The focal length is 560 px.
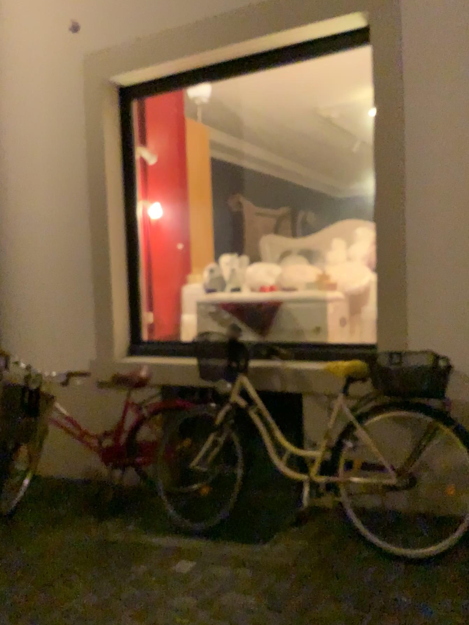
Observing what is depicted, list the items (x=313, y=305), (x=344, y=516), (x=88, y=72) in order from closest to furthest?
1. (x=344, y=516)
2. (x=313, y=305)
3. (x=88, y=72)

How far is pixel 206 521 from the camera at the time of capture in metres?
3.12

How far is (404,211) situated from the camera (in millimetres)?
2942

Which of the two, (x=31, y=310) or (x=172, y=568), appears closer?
(x=172, y=568)

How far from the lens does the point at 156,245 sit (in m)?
4.50

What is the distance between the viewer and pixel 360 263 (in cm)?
336

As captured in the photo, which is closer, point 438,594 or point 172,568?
point 438,594

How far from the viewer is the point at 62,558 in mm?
2941

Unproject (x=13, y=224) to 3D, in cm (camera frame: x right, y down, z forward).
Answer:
(-171, -68, 437)

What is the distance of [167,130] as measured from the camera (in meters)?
4.62

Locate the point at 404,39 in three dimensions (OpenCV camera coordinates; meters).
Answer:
(0.89, -1.42, 2.92)

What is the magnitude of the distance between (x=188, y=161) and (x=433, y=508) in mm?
2940

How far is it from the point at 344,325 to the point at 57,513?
2.12 meters

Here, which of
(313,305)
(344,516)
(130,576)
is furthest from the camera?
(313,305)

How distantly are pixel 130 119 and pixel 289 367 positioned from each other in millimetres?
2154

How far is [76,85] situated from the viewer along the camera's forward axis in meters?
4.00

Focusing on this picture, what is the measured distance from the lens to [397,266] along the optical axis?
2992mm

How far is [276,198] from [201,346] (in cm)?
106

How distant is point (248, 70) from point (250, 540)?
279 cm

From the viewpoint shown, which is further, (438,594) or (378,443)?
(378,443)

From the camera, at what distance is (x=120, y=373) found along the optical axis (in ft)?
12.7

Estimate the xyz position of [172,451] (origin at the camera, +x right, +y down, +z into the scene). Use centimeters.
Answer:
(-39, 87, 356)

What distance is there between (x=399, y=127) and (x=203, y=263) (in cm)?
182
